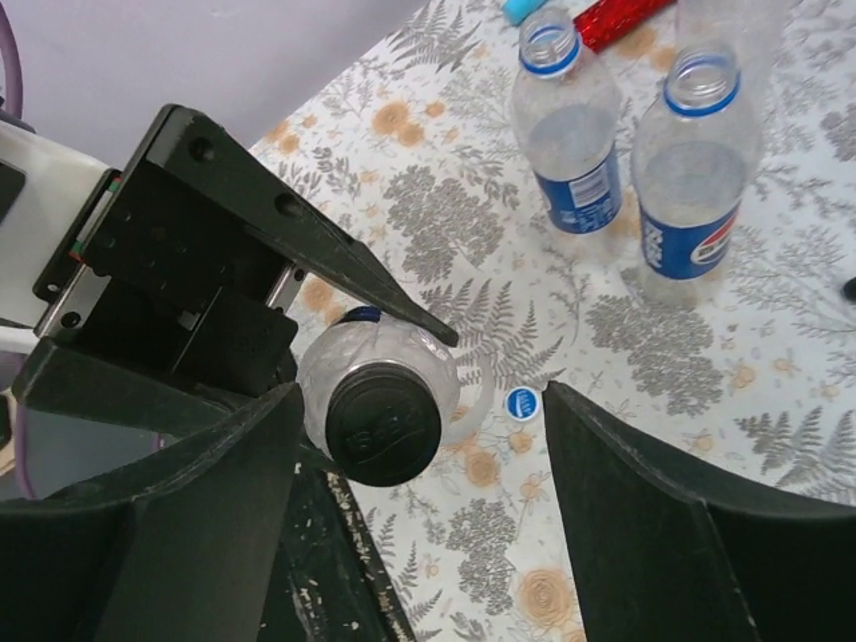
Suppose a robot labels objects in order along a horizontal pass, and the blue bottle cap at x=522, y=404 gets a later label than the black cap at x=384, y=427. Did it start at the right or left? Left.
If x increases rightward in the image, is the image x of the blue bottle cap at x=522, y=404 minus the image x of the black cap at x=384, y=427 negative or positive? Positive.
